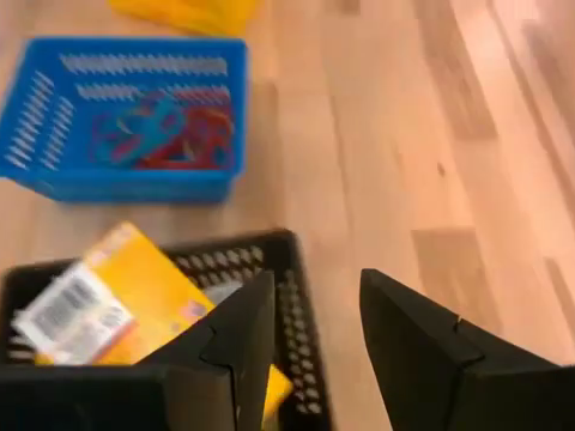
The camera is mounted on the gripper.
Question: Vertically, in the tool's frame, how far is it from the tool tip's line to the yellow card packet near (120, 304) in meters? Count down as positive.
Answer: 0.046

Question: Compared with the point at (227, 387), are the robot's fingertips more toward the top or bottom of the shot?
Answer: top

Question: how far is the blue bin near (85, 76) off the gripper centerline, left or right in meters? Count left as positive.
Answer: 0.162

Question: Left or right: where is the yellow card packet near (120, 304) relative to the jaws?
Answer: left

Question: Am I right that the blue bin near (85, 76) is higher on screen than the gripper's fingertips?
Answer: yes

